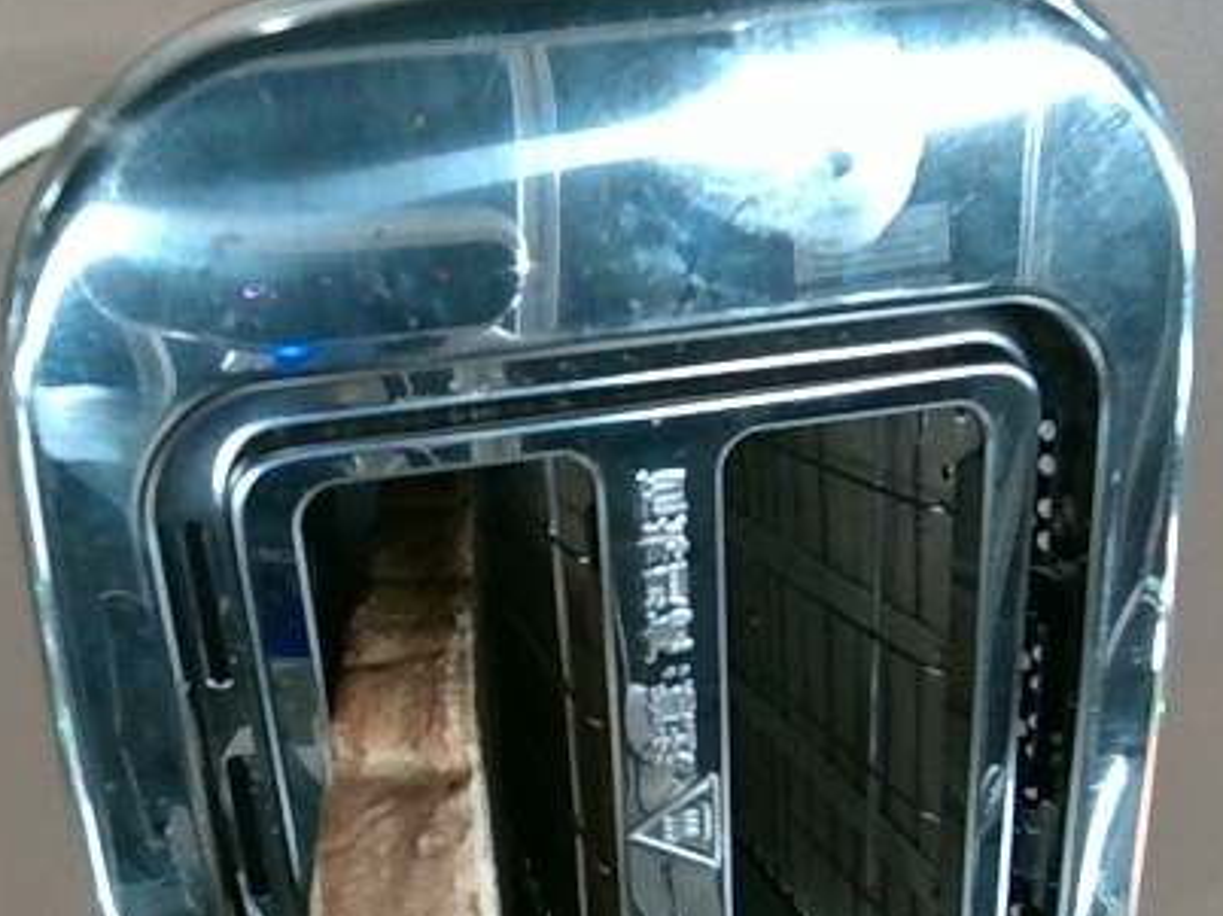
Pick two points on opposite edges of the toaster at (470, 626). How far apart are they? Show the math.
Actual size ≈ 14.6 cm
Edges: (45, 656), (1168, 579)
Apparent size = √((1168 - 45)² + (656 - 579)²) = 1126 px
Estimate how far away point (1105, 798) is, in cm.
16.6
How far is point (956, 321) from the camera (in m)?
0.140
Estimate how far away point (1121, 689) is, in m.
0.162
